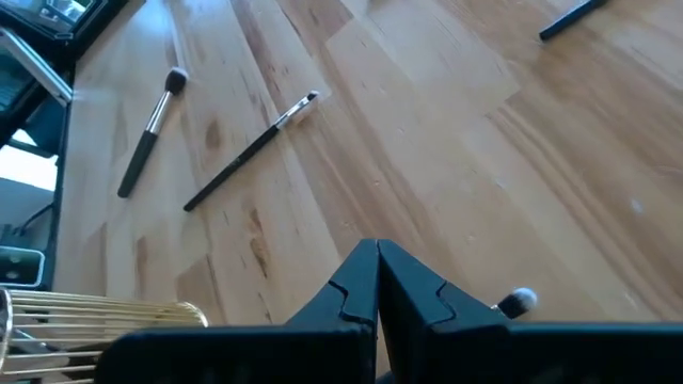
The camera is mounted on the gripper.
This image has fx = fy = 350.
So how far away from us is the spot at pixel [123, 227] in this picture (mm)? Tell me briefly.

In camera coordinates, the spot at pixel [123, 227] has a depth of 326 millimetres.

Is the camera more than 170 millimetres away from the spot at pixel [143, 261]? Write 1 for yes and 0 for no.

1

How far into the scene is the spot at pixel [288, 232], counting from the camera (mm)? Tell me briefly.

The camera sees the spot at pixel [288, 232] at a depth of 218 millimetres.

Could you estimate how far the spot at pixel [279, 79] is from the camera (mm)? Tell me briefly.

Measured from the camera, the spot at pixel [279, 79] is 278 millimetres away.

